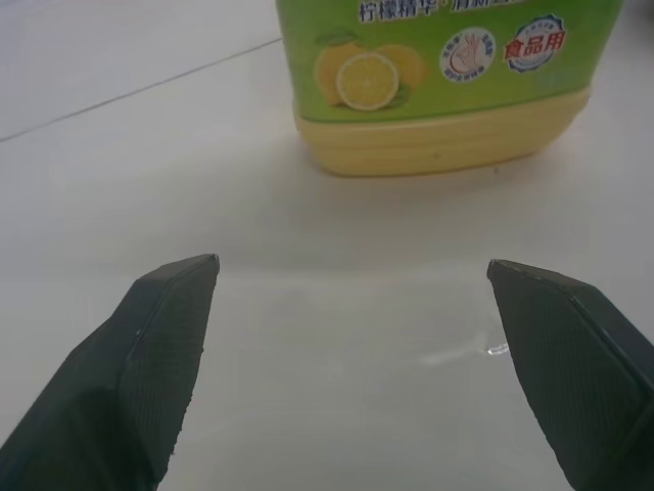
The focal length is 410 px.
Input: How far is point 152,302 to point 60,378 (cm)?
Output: 1.7 cm.
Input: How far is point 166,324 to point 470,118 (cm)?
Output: 14.2 cm.
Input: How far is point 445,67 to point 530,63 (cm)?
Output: 3.1 cm.
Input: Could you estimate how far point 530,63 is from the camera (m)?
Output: 0.146 m.
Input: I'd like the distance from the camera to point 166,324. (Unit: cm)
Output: 6.8 cm.
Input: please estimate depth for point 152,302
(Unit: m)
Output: 0.067 m.
